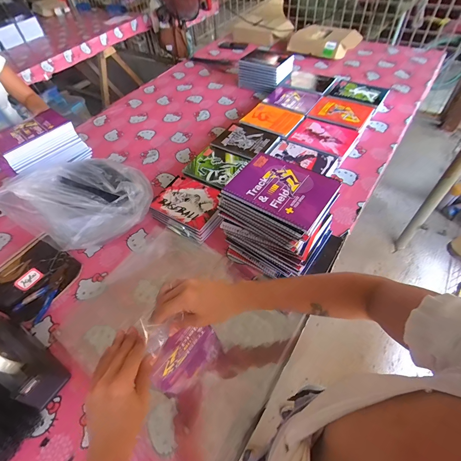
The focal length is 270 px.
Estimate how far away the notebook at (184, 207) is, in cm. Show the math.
Opposite edges: (152, 202), (213, 227)
Real size ≈ 19.9 cm
Apparent size = √((213 − 152)² + (227 − 202)²) = 66 px
Depth = focal length × real size / apparent size = 270 × 19.9 / 66 = 81.4 cm
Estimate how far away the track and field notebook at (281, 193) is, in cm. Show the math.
Opposite edges: (241, 169), (325, 212)
Real size ≈ 19.3 cm
Apparent size = √((325 − 241)² + (212 − 169)²) = 94 px
Depth = focal length × real size / apparent size = 270 × 19.3 / 94 = 55.4 cm
